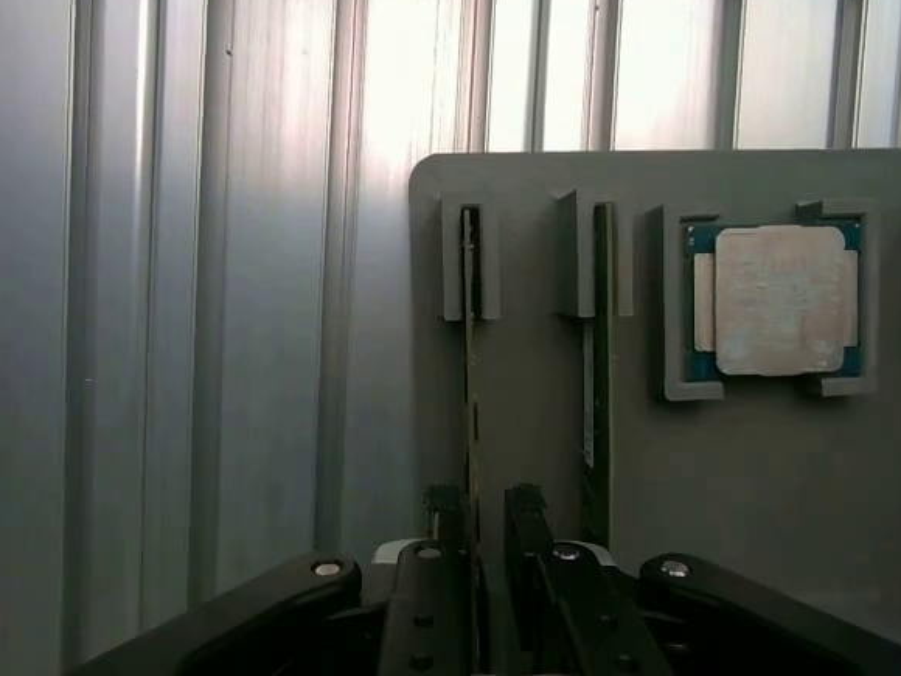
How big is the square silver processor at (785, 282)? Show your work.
Actual size: about 4.3 cm
Edge pixels: (785, 226), (785, 375)
Size in pixels = 375 - 226 = 149 px
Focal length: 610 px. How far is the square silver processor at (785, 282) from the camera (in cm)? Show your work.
Depth = focal length * actual size / size in pixels = 610 * 4.3 / 149 = 17.6 cm
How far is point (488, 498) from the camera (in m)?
0.187
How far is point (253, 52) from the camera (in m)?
0.190
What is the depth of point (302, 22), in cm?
19.0
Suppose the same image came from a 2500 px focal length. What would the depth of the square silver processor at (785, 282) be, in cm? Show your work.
Depth = focal length * actual size / size in pixels = 2500 * 4.3 / 149 = 72.1 cm
